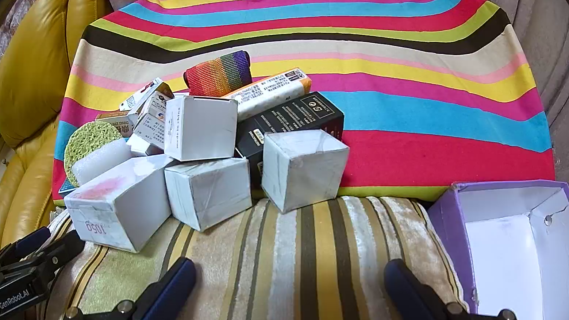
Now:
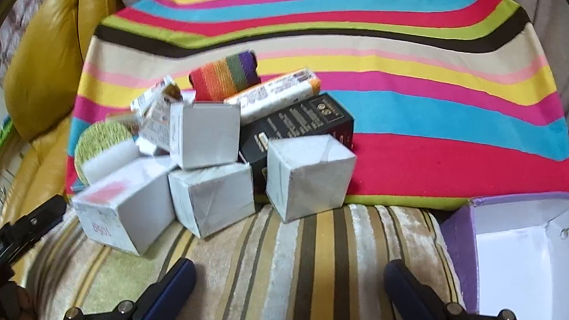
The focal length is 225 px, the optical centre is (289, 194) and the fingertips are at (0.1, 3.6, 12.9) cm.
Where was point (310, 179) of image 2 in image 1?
[307, 169]
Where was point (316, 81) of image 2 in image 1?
[307, 81]
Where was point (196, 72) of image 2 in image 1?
[191, 70]
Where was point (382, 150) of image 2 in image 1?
[371, 146]
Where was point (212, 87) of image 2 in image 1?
[207, 85]
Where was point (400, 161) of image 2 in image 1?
[388, 155]
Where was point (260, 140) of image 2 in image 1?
[255, 135]
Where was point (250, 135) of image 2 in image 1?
[245, 131]
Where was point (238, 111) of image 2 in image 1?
[235, 106]
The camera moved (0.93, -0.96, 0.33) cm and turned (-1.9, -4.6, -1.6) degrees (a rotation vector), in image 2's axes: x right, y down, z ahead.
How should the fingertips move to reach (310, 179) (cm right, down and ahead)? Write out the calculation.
In image 1: (307, 169)
Lens distortion: small
Without the rotation = (307, 169) rotated by (1.9, 4.6, 1.6) degrees = (326, 162)
Disparity in y = 162 - 179 = -17 px
Pixels from centre = 162 - 194 = -32 px
Depth = (focal length * move down - pixels from centre * move ahead) / disparity = (225 * (-0.96) - (-32) * 0.33) / (-17) = (-216 - (-10.56)) / (-17) = -205.44 / (-17) = 12.1 cm
Right of the camera = (x - centre x) * depth / focal length = (310 - 289) * 12.1 / 225 = 1.1 cm
Down from the camera = (y - centre y) * depth / focal length = (179 - 194) * 12.1 / 225 = -0.8 cm
From the fingertips = (right, down, depth) - fingertips = (1.1, -0.8, 12.1) - (0.1, 3.6, 12.9) = (1.0, -4.4, -0.8) cm
Between the fingers? no
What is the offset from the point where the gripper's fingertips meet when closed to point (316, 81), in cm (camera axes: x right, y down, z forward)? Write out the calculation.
In image 1: (307, 81)
Lens distortion: significant, but it mostly cancels in the depth
Without the rotation = (307, 81) rotated by (1.9, 4.6, 1.6) degrees = (329, 71)
Disparity in x = 329 - 316 = 13 px
Pixels from centre = 329 - 289 = 40 px
Depth = (focal length * move right - pixels from centre * move ahead) / disparity = (225 * 0.93 - 40 * 0.33) / 13 = (209.25 - 13.2) / 13 = 196.05 / 13 = 15.1 cm
Right of the camera ~ 2.0 cm
Down from the camera ~ -8.4 cm
From the fingertips = (right, down, depth) - fingertips = (2.0, -8.4, 15.1) - (0.1, 3.6, 12.9) = (1.9, -12.0, 2.2) cm
Between the fingers? no
